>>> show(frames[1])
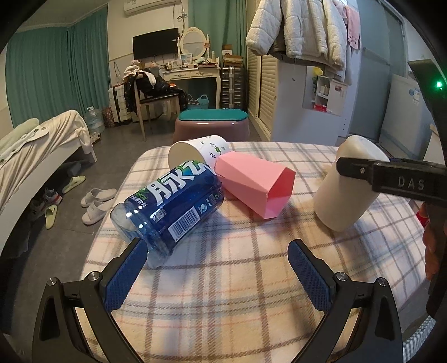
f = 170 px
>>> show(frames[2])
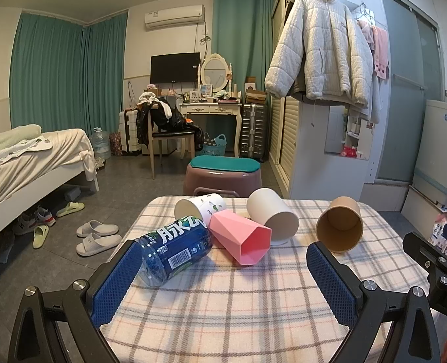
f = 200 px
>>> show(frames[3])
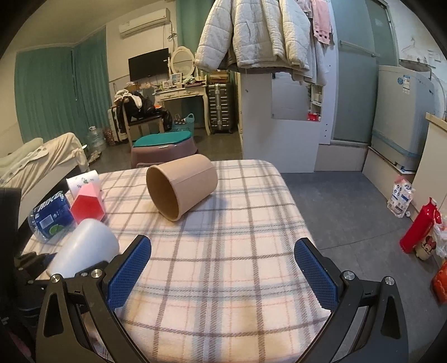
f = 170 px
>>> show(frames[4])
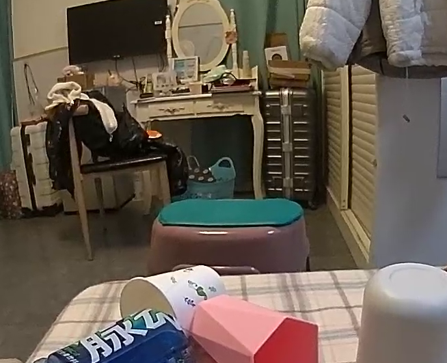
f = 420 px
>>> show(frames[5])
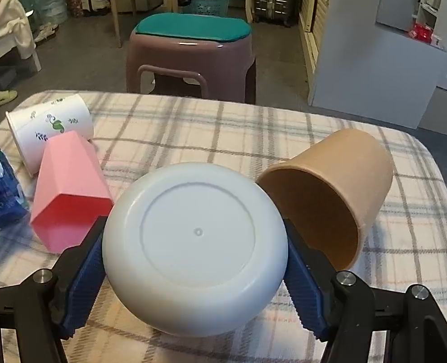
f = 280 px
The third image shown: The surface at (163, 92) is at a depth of 200.4 cm.
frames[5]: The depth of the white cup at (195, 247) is 9.1 cm.
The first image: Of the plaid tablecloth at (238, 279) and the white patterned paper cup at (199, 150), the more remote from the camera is the white patterned paper cup.
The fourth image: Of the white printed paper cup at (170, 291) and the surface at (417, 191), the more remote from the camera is the surface at (417, 191).
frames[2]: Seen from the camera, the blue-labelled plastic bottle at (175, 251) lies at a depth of 24.4 cm.
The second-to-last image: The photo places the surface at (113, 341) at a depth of 25.9 cm.
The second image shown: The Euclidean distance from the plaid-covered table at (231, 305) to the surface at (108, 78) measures 365.2 cm.
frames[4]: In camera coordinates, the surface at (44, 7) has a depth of 281.0 cm.
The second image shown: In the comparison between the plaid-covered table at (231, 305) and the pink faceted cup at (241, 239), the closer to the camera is the plaid-covered table.
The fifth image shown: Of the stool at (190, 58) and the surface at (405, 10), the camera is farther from the surface at (405, 10).
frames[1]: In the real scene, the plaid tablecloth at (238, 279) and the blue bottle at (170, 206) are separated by 9.3 cm, point to point.
